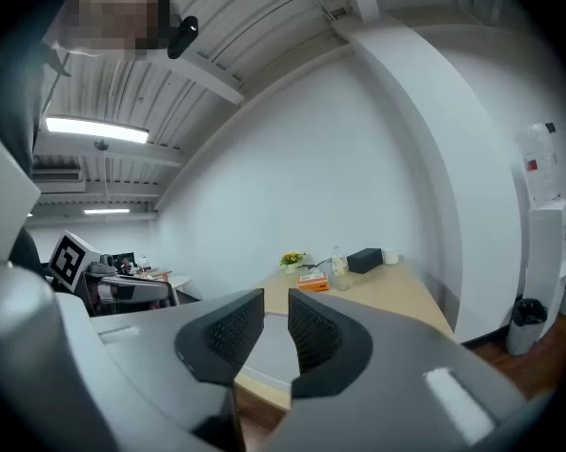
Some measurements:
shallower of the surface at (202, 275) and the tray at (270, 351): the tray at (270, 351)
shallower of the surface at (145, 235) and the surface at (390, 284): the surface at (390, 284)
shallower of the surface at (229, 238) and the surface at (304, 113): the surface at (304, 113)
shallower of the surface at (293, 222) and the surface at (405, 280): the surface at (405, 280)
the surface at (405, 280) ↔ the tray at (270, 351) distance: 0.659 m
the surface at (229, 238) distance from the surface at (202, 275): 1.059 m
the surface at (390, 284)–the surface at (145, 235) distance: 5.024 m
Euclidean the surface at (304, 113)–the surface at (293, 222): 1.017 m
